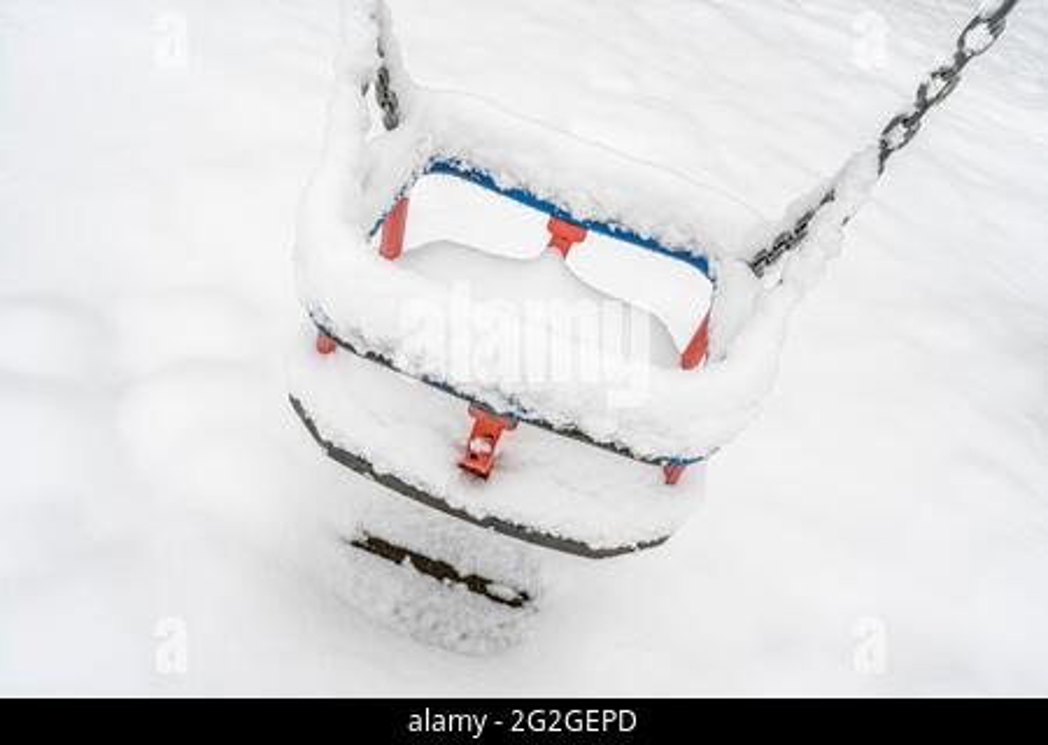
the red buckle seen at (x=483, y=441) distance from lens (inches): 39.0
